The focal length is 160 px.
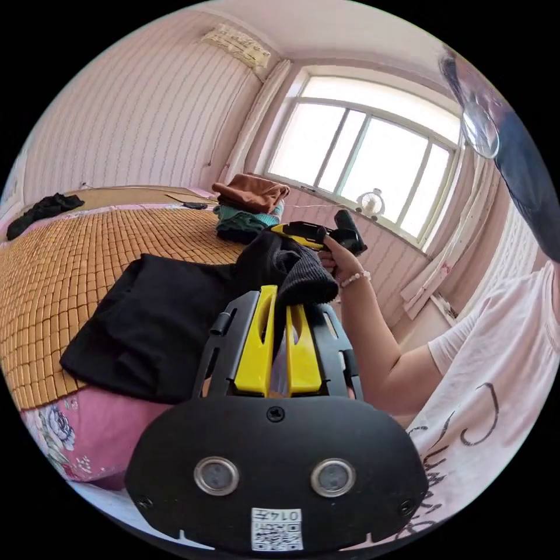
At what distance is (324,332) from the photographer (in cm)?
8.4

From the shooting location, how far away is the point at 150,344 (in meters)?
0.202

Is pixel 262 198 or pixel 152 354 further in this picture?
pixel 262 198

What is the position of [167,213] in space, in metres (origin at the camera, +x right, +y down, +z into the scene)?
(-0.638, -0.400, 0.731)

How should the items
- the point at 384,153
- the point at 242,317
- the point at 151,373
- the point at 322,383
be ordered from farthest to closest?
the point at 384,153, the point at 151,373, the point at 242,317, the point at 322,383

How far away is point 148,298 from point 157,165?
6.926 ft

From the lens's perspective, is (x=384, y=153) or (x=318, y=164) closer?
(x=384, y=153)

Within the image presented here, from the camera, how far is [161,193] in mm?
1090

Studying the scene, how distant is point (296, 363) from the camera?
2.73 inches

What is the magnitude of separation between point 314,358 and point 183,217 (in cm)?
97.3

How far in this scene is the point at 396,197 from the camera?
4.581 ft

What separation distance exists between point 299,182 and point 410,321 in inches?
80.91

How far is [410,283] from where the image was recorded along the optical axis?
4.410 feet

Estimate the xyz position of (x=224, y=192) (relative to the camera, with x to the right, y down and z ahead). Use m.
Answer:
(-0.257, -0.417, 0.639)

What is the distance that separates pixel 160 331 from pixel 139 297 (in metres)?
0.096

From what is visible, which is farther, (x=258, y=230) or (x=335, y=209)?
(x=335, y=209)

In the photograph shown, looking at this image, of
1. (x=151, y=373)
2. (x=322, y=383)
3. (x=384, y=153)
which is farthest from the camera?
(x=384, y=153)

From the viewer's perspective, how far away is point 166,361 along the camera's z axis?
199mm

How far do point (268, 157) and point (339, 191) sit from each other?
1178 millimetres

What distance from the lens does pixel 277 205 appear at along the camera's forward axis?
760mm

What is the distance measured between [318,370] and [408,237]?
6.749ft

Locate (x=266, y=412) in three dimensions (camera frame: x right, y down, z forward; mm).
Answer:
(-5, 43, 46)

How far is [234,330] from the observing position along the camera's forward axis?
8.3cm
